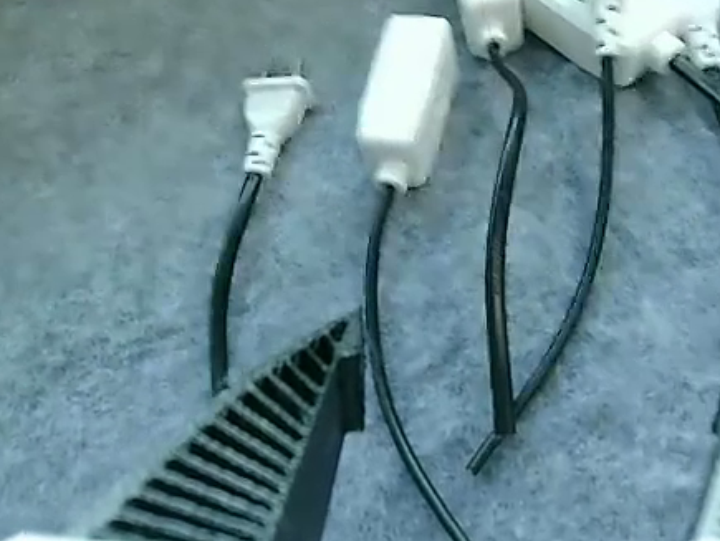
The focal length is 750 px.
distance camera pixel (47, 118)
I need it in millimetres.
291 millimetres.
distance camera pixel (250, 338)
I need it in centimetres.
22.2 centimetres.
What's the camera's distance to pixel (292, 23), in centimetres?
28.3 centimetres.
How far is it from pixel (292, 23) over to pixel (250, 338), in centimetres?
12.9 centimetres.
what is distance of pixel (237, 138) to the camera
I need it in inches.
10.3 inches.
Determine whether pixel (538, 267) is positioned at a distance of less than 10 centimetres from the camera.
No.
